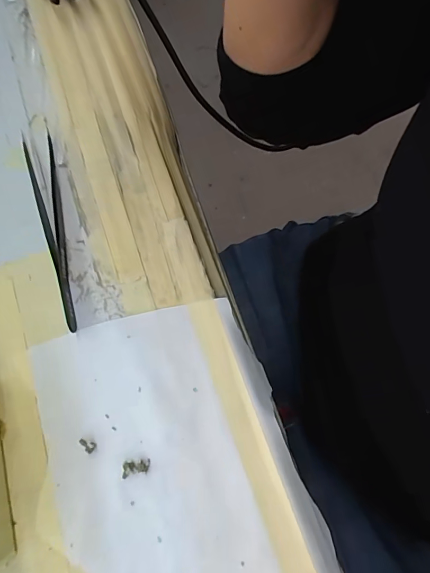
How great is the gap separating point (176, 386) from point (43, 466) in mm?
73

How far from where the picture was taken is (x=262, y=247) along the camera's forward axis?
42.8 centimetres

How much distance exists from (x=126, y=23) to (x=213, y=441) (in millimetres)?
280

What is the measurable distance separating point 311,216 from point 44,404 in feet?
3.322

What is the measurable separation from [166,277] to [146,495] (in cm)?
10.8

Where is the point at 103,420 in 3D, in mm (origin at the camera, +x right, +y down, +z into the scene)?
(-55, 66, 185)

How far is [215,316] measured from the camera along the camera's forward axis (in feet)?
0.656

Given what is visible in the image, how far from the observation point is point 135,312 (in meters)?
0.201

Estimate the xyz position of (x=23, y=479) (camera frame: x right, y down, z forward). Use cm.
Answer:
(-9.1, 9.2, 17.8)

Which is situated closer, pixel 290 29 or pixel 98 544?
pixel 98 544

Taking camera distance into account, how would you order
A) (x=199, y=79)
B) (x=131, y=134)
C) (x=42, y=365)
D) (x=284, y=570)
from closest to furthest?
(x=284, y=570) < (x=42, y=365) < (x=131, y=134) < (x=199, y=79)

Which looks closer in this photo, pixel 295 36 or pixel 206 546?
pixel 206 546

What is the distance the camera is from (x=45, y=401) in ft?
0.613

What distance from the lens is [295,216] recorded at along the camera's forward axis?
3.604 feet

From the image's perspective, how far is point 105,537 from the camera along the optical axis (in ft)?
0.557

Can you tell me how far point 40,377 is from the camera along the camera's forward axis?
0.623 feet

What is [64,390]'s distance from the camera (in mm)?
188

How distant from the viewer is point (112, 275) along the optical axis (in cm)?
20.7

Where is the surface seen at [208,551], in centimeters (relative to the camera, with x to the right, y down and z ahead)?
(-0.3, 12.0, 16.9)

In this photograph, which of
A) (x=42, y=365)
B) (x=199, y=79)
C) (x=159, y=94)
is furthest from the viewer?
(x=199, y=79)

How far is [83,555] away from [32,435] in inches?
2.32

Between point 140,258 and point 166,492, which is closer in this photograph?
point 166,492

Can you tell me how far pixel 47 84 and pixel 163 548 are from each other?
0.895ft
